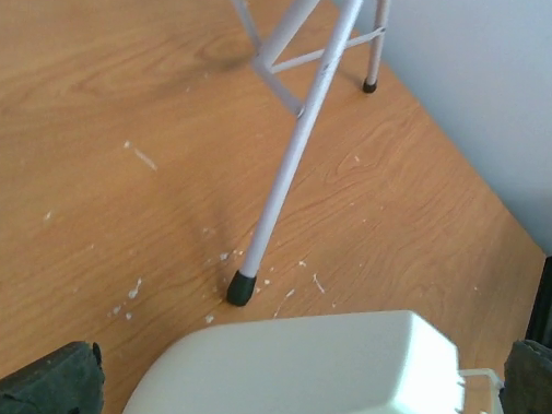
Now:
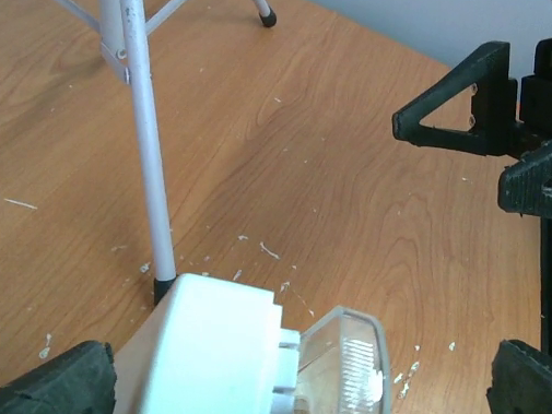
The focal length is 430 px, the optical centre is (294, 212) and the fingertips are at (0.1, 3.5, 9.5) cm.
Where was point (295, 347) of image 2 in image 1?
[463, 386]
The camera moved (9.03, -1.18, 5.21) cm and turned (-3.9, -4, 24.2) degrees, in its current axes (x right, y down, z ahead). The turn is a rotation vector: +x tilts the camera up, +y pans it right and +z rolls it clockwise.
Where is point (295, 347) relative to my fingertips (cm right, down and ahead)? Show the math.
Match in image 1: (463, 386)
Lens distortion: small
Without the rotation = (463, 386) rotated by (3.9, 4, -24.2) degrees = (546, 268)
Disparity in x = 546 - 295 = 251 px
Pixels from centre = 546 - 294 = 252 px
Depth = (focal length * move right - pixels from centre * move ahead) / disparity = (430 * 9.03 - 252 * 5.21) / 251 = (3882.9 - 1312.92) / 251 = 2569.98 / 251 = 10.2 cm
Right of the camera = (x - centre x) * depth / focal length = (295 - 294) * 10.2 / 430 = 0.0 cm
Down from the camera = (y - centre y) * depth / focal length = (347 - 212) * 10.2 / 430 = 3.2 cm
From the fingertips = (right, down, depth) - fingertips = (0.0, 3.2, 10.2) - (0.1, 3.5, 9.5) = (-0.1, -0.3, 0.7) cm
If I closed now, would that point be between the fingertips? maybe
